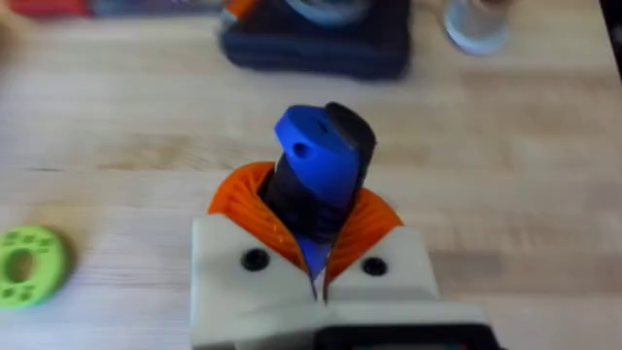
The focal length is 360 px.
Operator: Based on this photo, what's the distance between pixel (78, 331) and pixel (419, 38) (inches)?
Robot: 21.4 inches
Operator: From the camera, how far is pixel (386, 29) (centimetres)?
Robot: 41.6 centimetres
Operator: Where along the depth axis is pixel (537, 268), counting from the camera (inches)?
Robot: 16.0 inches
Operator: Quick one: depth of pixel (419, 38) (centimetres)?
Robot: 48.5 centimetres
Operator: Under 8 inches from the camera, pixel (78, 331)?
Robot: No
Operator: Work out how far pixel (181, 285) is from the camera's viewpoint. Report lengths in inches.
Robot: 15.7 inches
